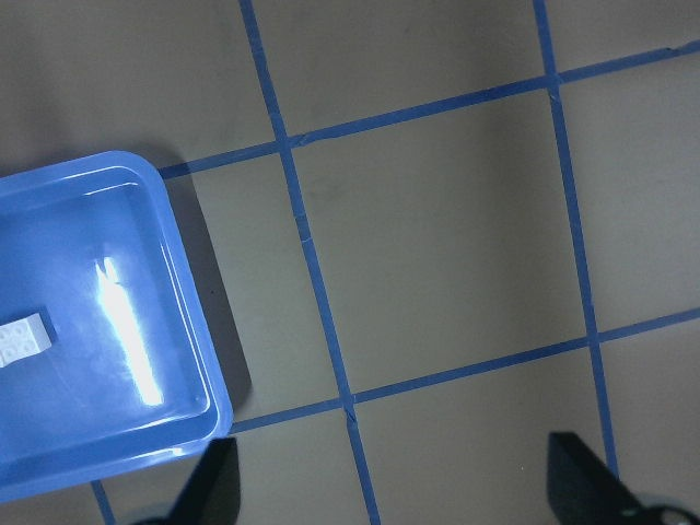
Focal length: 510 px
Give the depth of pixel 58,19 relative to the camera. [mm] around 408 mm
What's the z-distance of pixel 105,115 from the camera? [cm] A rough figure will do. around 42 cm
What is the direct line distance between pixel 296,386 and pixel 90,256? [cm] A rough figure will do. around 21 cm
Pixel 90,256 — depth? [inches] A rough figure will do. around 17 in
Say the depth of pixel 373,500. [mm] around 491 mm
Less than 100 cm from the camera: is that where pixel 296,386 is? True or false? true
